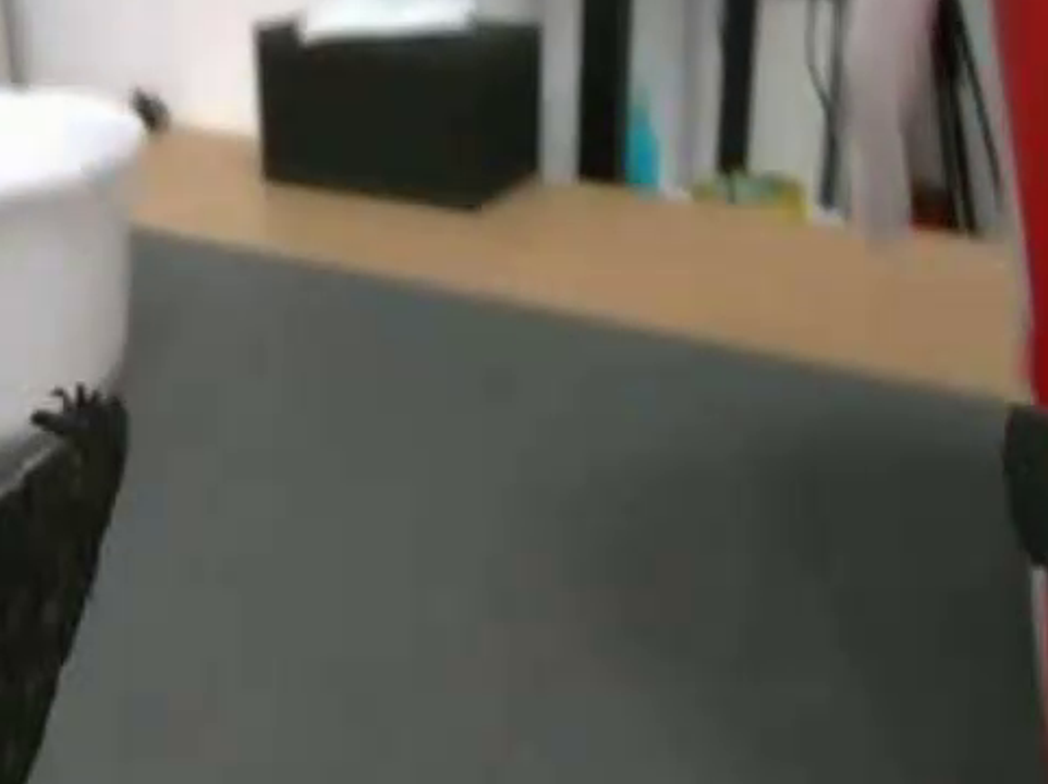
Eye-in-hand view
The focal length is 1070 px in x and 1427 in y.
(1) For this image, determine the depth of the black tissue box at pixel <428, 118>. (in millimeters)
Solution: roughly 810 mm
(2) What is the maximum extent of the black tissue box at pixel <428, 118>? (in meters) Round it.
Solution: roughly 0.23 m
